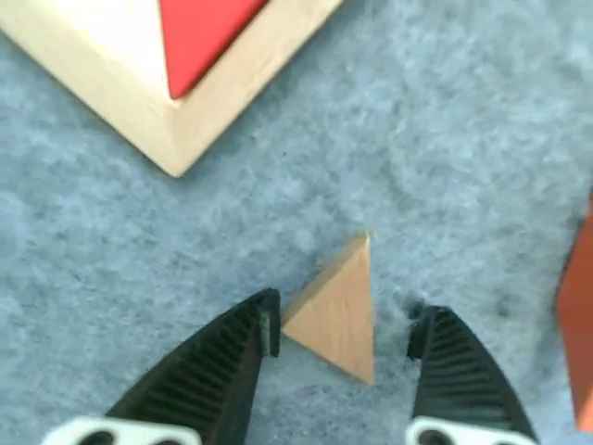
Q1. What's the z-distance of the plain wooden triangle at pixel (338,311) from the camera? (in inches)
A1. 4.4 in

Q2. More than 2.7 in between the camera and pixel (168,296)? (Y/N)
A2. Y

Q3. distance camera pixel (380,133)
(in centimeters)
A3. 9.7 cm

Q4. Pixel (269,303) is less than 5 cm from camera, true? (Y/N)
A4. N

